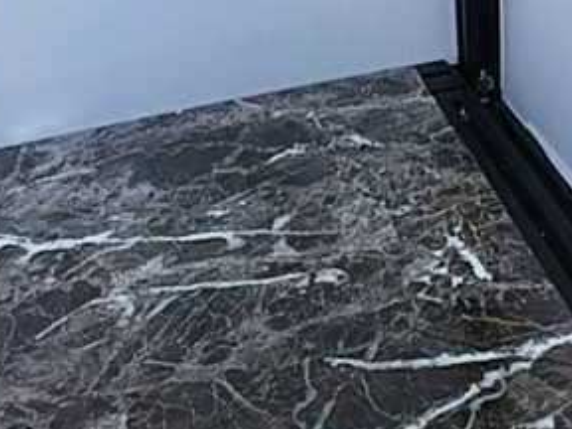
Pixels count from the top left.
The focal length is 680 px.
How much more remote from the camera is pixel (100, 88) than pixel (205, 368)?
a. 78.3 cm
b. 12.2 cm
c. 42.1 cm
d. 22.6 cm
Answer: d
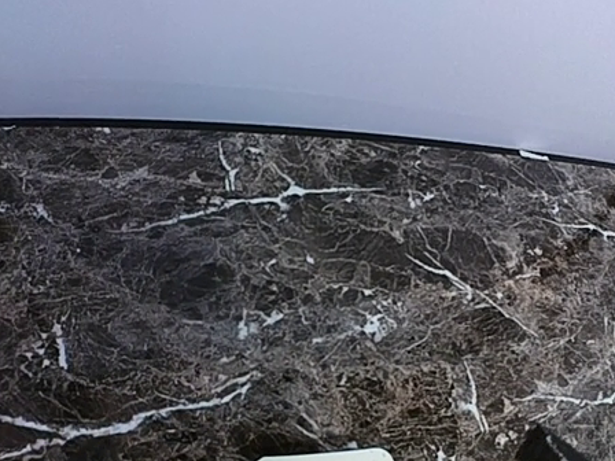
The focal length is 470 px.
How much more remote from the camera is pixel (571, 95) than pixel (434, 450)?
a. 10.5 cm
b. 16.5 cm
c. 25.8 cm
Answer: c
